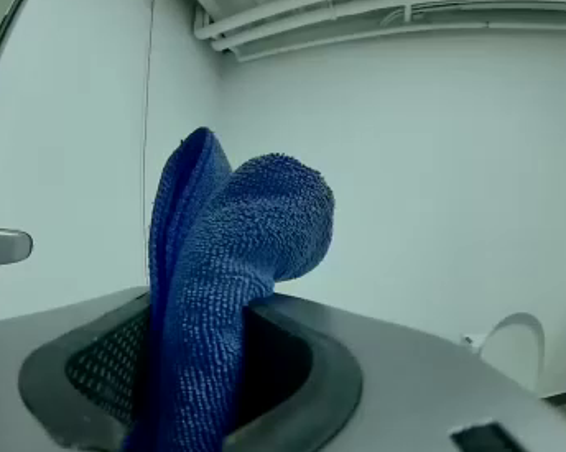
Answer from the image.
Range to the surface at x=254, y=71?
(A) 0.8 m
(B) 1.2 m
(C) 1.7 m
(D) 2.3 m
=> C
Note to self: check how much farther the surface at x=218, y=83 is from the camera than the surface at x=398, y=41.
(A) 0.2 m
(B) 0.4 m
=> A
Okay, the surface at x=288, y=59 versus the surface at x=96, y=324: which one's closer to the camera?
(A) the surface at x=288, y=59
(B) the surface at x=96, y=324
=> B
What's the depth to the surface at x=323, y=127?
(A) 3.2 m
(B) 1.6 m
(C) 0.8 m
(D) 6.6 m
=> B
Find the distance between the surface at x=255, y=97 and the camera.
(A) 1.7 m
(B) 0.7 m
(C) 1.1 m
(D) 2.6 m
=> A
